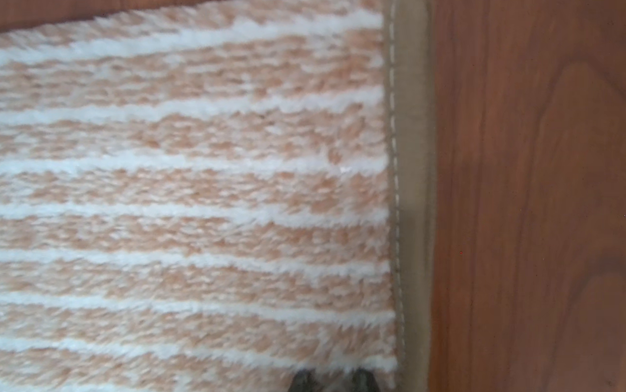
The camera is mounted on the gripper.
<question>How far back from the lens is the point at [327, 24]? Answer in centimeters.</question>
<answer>9.3cm</answer>
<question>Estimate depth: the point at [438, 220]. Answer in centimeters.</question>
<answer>9.1cm</answer>
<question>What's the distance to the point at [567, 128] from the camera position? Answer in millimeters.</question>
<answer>84mm</answer>
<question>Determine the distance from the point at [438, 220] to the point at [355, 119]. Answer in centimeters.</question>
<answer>3.5cm</answer>
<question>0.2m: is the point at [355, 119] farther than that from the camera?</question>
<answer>no</answer>
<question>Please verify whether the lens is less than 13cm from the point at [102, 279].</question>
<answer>yes</answer>
